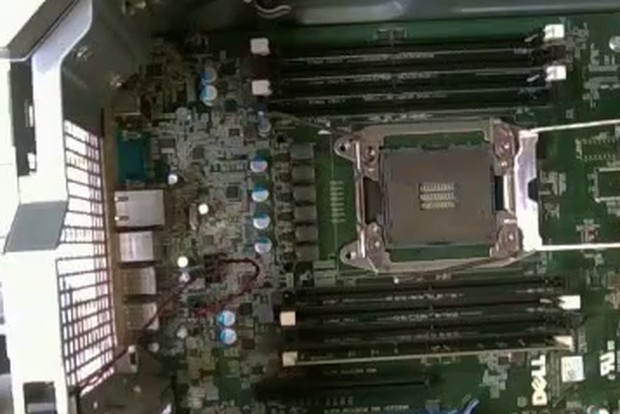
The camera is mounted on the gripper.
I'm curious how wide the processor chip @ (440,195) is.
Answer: 0.058 m.
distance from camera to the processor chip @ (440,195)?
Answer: 0.355 m.
